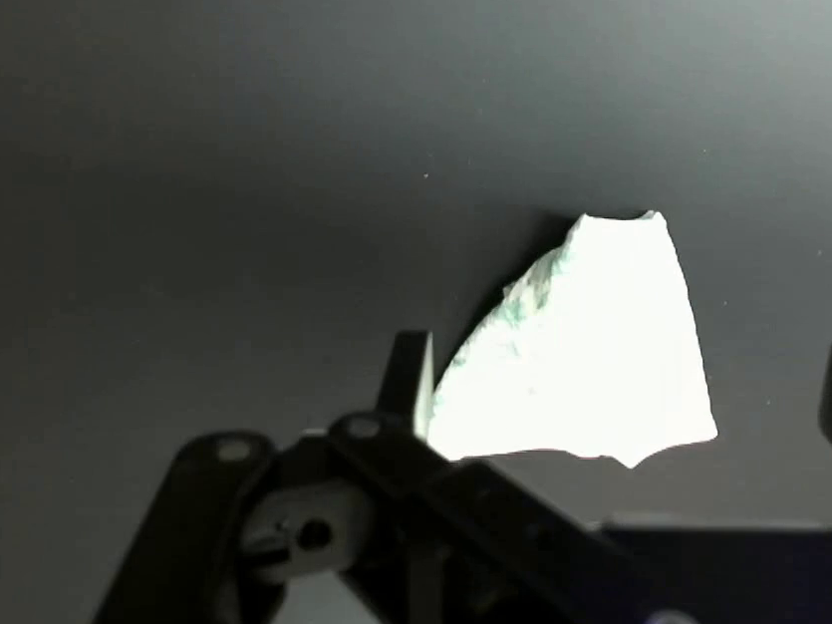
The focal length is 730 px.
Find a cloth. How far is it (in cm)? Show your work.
Position in the image: (576, 379)
Endpoints: (444, 375), (694, 323)
Size in pixels = sqrt((694 - 444)**2 + (375 - 323)**2) = 255 px
Physical size ~ 17.4 cm
Depth = focal length * physical size / size in pixels = 730 * 17.4 / 255 = 49.8 cm
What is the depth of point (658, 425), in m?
0.52
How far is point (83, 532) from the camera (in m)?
0.54
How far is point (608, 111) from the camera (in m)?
0.45
